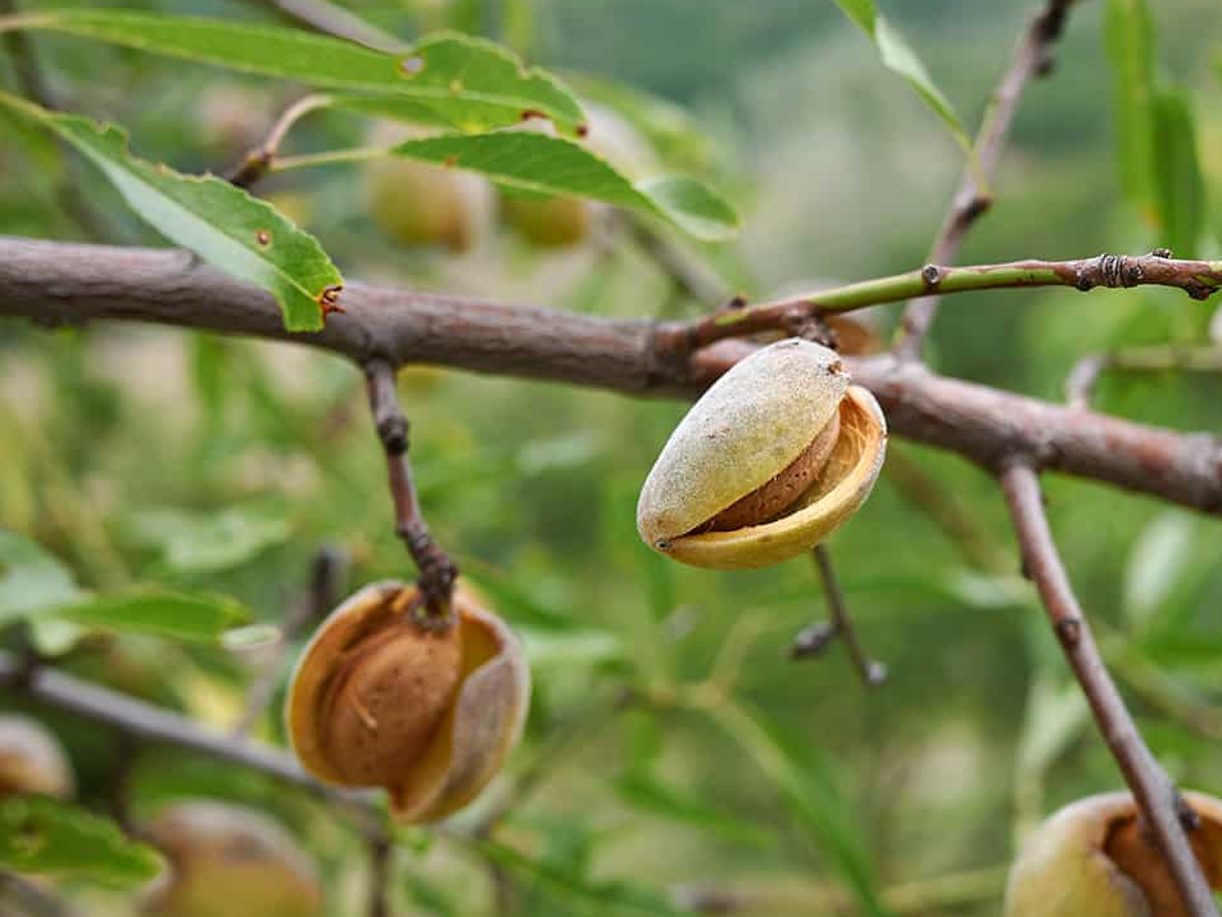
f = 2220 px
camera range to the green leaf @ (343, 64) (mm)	326
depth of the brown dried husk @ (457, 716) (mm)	314
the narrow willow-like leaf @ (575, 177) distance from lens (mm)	317
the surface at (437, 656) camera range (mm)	318
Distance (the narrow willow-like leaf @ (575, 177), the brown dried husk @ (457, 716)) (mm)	78
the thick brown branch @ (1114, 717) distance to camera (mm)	293
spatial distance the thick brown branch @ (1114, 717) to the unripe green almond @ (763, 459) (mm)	60
